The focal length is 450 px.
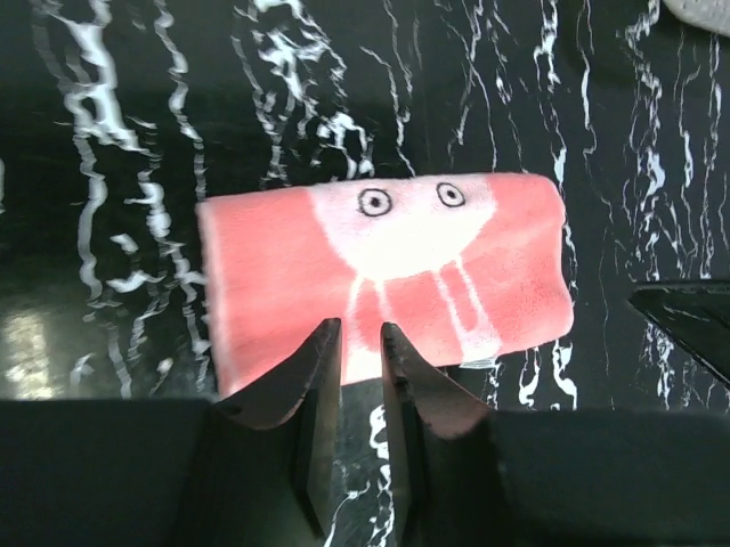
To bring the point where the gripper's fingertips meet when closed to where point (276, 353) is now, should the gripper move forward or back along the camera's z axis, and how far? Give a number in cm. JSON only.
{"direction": "forward", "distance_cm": 10.0}

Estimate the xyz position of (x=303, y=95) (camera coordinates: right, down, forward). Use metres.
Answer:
(-0.038, -0.109, 0.265)

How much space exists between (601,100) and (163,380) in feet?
1.30

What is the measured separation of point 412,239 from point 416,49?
13.3 centimetres

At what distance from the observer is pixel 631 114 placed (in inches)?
15.51

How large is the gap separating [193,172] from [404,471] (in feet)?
0.69

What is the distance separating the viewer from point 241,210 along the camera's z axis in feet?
0.77

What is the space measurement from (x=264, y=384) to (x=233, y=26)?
23.1cm

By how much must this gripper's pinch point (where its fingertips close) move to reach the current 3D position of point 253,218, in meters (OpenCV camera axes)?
(-0.058, -0.051, 0.088)

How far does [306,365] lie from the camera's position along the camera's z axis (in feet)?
0.34

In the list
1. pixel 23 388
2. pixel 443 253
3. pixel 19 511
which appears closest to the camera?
pixel 19 511

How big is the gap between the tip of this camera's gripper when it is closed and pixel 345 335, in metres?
0.11

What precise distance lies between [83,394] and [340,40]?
24.8 centimetres

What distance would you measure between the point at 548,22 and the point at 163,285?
0.34m

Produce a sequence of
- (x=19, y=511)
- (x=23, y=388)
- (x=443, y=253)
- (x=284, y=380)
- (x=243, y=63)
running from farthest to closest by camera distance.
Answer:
1. (x=443, y=253)
2. (x=243, y=63)
3. (x=23, y=388)
4. (x=284, y=380)
5. (x=19, y=511)

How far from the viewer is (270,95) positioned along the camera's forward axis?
0.842 ft

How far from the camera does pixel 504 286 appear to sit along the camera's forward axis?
0.30 m

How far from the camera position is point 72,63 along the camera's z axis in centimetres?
21.5

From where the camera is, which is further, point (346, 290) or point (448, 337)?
point (448, 337)

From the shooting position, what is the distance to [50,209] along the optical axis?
213 millimetres

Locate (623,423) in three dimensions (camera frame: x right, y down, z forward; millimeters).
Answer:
(19, 11, 33)

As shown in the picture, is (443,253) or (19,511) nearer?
(19,511)

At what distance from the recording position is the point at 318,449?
0.09 meters

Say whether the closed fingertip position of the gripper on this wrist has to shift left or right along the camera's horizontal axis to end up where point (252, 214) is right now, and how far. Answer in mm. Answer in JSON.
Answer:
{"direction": "left", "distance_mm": 59}

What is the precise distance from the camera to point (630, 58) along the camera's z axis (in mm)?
390

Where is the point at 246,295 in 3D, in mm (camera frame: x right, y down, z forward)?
(-64, 10, 238)

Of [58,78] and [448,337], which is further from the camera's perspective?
[448,337]
